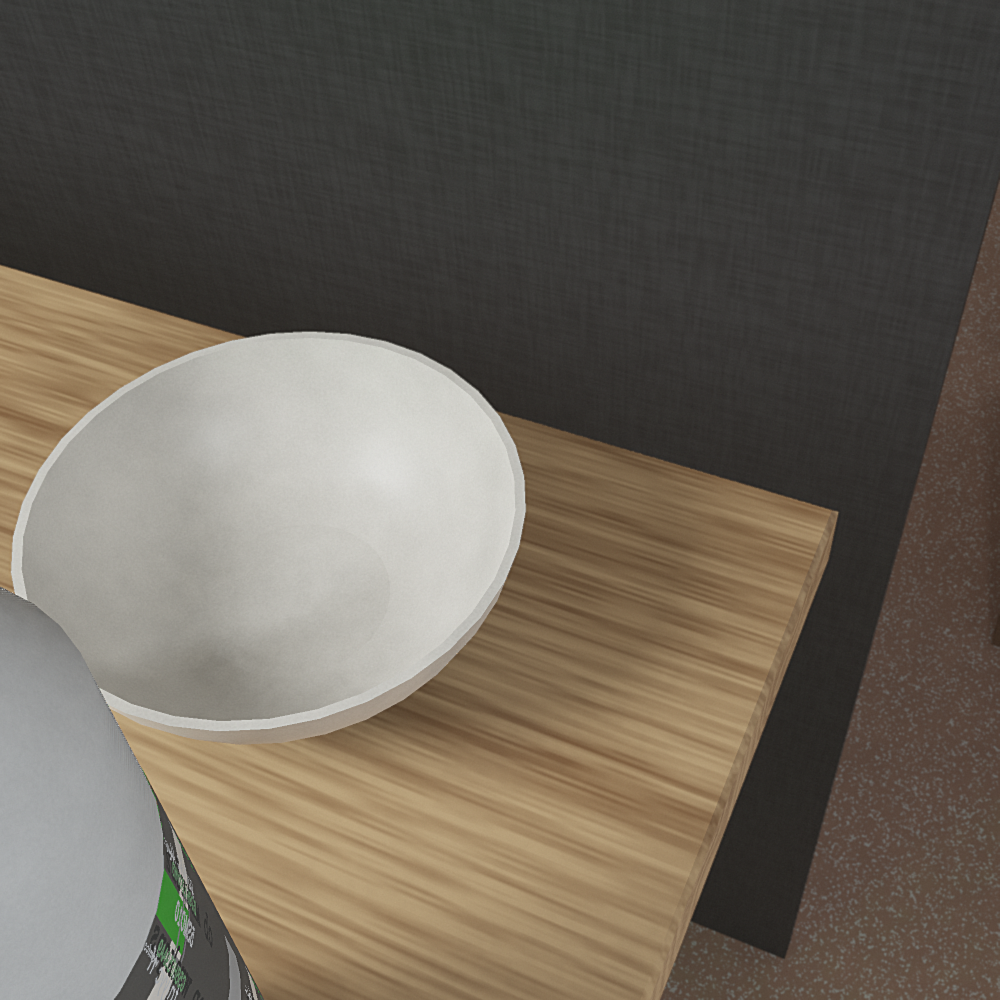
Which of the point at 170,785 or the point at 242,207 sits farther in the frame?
the point at 242,207

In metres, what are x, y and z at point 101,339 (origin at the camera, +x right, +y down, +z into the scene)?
(-0.156, -0.063, 0.525)

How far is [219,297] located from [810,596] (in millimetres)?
574

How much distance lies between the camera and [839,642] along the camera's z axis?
893mm

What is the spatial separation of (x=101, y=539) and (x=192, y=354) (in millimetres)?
68

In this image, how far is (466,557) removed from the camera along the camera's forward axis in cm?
42.3

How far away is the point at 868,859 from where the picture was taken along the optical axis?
53.17 inches

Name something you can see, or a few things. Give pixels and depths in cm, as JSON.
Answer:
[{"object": "bowl", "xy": [273, 534], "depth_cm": 45.1}]

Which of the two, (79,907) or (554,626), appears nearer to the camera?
(79,907)

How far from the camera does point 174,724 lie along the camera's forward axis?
35.2cm

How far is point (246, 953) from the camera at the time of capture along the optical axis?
0.362m

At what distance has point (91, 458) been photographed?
0.429 metres

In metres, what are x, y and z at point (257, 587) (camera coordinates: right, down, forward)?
(-0.079, 0.028, 0.437)

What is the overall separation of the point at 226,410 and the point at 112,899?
27.5 cm

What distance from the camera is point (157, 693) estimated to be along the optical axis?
0.397 m

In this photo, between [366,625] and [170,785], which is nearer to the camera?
[170,785]

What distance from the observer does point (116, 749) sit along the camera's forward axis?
20.0cm

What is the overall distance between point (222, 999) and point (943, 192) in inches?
19.81
